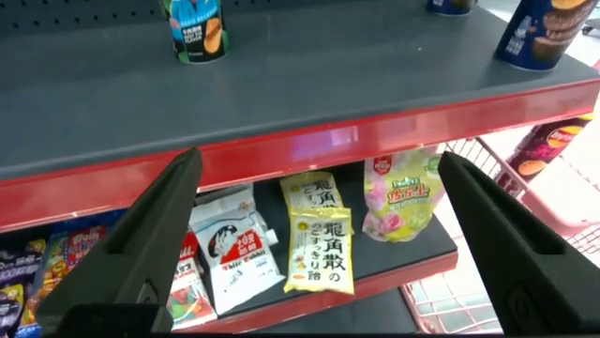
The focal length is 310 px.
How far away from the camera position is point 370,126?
29.0 centimetres

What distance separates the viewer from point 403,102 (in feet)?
0.982

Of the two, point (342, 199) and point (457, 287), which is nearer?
point (342, 199)

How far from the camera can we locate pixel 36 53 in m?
0.392

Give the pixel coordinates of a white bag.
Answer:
(230,249)

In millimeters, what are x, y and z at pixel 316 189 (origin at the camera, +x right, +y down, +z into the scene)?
(40, 35, 735)

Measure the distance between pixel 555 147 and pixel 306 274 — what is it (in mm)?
507

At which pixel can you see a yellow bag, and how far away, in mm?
(319,238), 640 mm

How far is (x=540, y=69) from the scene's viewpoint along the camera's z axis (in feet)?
1.135

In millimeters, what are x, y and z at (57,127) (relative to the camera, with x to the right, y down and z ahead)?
(-224, -44, 282)

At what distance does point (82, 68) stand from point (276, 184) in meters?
0.476

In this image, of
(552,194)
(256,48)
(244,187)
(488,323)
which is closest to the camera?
(256,48)

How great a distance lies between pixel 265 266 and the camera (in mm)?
598

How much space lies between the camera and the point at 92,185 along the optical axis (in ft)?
0.831

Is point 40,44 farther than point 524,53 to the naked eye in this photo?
Yes

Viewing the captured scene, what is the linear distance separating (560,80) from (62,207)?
50.8 cm

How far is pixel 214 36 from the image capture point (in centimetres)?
34.9

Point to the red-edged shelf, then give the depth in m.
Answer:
(327, 84), 0.324 m

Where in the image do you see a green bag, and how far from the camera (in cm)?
[404,196], 59.6 cm

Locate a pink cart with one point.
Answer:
[572,211]

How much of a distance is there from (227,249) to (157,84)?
0.366 metres

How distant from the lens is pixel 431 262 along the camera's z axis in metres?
0.646
